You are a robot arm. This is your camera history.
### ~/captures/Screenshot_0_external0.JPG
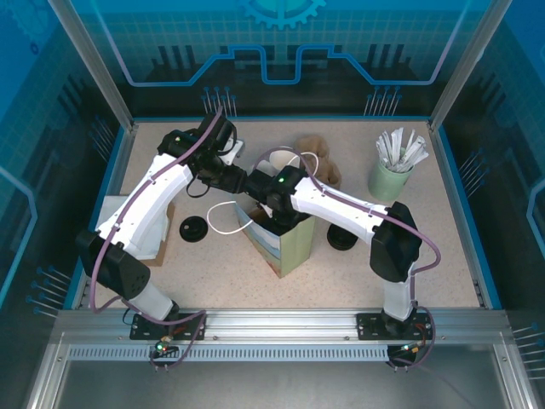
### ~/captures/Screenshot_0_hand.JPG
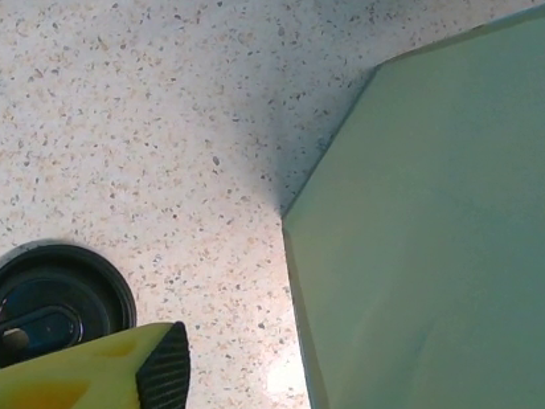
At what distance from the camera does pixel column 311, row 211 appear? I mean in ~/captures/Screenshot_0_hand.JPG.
24.5 cm.
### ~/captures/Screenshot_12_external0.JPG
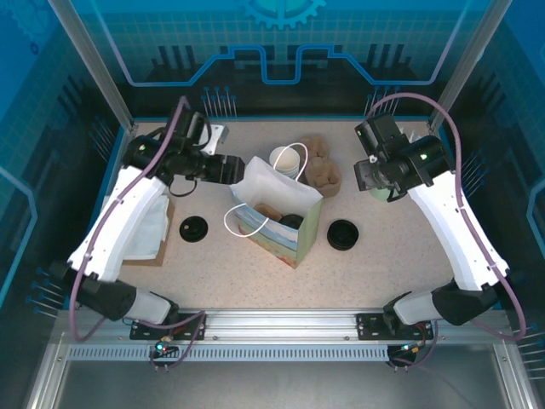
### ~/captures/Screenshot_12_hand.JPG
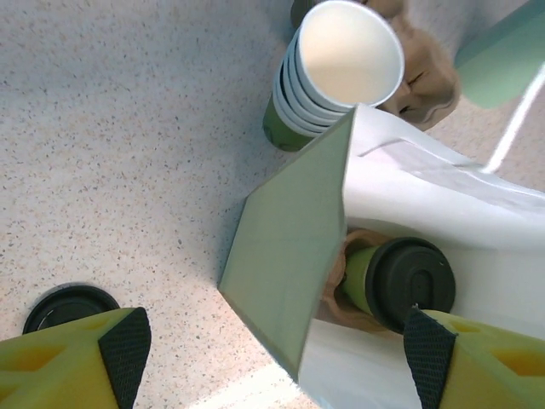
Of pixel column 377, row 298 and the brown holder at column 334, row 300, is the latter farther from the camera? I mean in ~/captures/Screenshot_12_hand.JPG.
Yes.
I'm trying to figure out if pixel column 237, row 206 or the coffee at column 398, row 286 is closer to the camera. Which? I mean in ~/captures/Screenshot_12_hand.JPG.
The coffee at column 398, row 286.
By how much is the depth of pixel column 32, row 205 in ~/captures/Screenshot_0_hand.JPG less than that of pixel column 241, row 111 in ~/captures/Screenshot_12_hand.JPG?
9.3 cm.
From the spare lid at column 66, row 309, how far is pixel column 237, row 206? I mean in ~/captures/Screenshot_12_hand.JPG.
19.9 cm.
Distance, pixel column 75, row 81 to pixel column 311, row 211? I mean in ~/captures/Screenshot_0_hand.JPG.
16.1 cm.
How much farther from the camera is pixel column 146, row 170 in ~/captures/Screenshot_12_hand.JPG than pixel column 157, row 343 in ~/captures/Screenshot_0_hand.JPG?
28.5 cm.
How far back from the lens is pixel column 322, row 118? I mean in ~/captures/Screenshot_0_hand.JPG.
30.5 cm.
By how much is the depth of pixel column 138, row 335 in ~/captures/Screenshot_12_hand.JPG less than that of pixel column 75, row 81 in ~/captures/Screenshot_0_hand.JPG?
20.9 cm.
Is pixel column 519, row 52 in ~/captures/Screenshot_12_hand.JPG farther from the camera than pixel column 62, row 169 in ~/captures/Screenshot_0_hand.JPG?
Yes.
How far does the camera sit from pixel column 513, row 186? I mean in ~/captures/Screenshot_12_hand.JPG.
16.5 cm.
